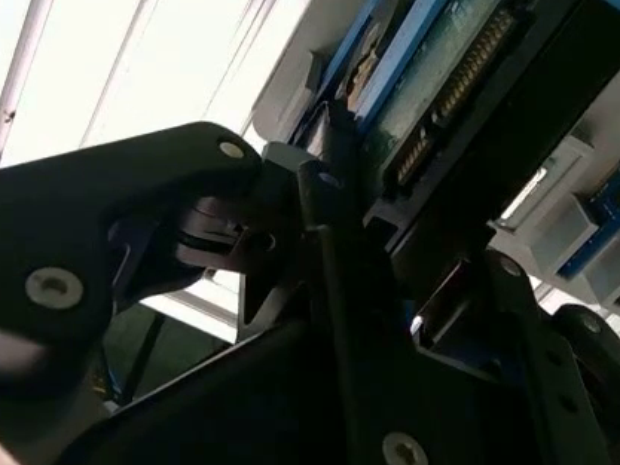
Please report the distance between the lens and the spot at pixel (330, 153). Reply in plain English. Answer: In this image, the depth of the spot at pixel (330, 153) is roughly 13.1 centimetres.
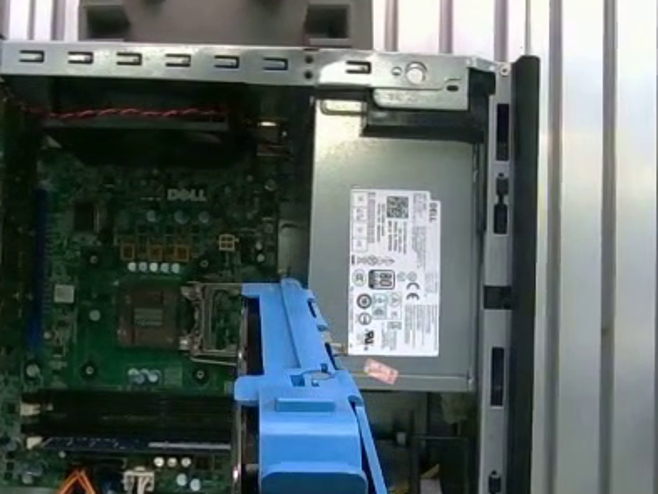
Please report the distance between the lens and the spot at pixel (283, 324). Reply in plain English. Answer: In this image, the depth of the spot at pixel (283, 324) is roughly 17.3 centimetres.
